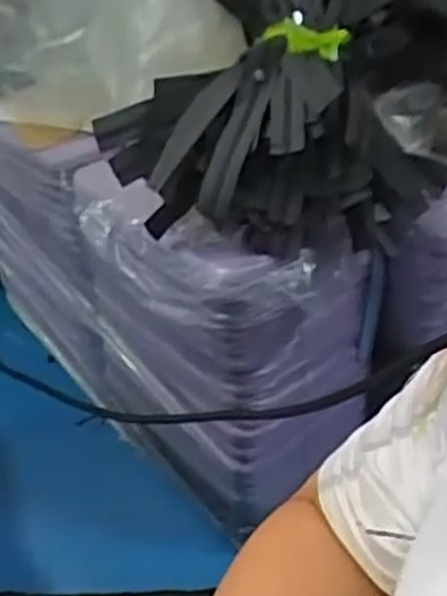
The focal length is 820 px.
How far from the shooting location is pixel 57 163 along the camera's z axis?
1.18 metres

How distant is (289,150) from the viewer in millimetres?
939

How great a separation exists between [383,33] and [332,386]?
46.1 centimetres

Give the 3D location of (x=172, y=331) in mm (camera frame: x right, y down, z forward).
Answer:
(-66, 44, 1059)

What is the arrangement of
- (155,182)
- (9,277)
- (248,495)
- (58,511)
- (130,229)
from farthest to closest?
(9,277) > (58,511) > (248,495) > (130,229) > (155,182)

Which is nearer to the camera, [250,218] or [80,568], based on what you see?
[250,218]

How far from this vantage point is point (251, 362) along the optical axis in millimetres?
1029

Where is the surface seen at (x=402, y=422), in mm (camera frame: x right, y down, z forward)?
(80, 56, 367)

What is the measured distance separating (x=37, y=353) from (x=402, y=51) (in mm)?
851

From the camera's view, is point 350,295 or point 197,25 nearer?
point 197,25

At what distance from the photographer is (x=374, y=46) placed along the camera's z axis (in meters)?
1.04

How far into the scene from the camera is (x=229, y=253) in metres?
0.97

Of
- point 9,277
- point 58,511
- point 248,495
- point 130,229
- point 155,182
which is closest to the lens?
point 155,182

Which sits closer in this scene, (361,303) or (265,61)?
(265,61)

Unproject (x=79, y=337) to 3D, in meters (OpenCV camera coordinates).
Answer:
(-0.241, 0.066, 1.361)

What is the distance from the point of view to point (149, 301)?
1048mm

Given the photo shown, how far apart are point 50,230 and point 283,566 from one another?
0.95 m

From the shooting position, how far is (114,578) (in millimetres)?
1248

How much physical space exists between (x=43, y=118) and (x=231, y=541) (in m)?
0.70

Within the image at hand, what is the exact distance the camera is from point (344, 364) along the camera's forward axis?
114.1 cm

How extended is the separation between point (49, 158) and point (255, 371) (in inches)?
17.54

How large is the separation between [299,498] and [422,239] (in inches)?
26.71

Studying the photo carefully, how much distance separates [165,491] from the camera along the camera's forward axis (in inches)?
52.08
